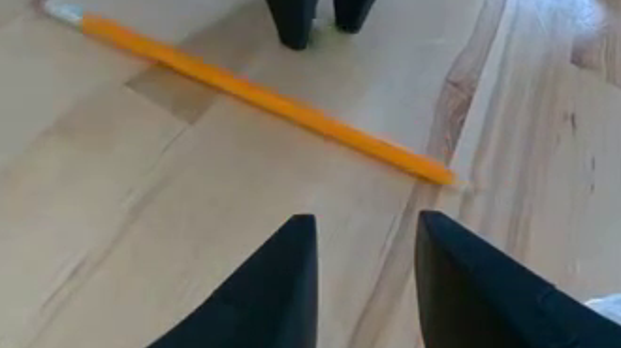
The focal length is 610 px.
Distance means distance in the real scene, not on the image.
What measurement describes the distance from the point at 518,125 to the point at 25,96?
209 mm

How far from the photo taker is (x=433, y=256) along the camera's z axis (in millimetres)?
90

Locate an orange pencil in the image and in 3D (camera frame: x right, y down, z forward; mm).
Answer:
(247,91), at (-25, -33, 240)

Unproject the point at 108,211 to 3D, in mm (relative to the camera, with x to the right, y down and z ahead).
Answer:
(-63, 12, 192)

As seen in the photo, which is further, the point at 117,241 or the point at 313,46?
the point at 313,46

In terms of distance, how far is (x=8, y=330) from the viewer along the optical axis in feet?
0.535

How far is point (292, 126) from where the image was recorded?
0.239 m

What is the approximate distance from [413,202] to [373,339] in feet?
0.198

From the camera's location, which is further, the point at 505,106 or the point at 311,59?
the point at 505,106

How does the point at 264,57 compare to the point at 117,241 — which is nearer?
the point at 117,241

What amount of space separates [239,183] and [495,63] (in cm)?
16.4

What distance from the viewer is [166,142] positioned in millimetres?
215

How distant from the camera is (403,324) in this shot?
202 millimetres

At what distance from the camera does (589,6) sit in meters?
0.381

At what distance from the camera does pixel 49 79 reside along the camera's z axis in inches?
8.49

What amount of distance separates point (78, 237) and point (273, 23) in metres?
0.136

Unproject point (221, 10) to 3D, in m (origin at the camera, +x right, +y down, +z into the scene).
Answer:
(-0.040, -0.073, 0.268)

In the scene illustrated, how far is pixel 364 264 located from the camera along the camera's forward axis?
0.210m
